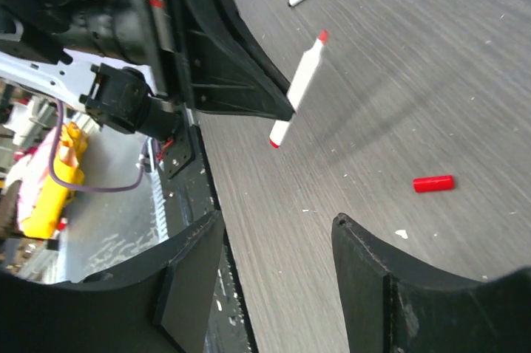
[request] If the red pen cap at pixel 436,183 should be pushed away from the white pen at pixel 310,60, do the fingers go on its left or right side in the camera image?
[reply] left
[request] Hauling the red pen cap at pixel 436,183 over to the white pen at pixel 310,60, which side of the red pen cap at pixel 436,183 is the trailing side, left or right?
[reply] right
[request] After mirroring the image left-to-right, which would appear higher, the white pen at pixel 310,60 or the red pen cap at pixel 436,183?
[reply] the white pen
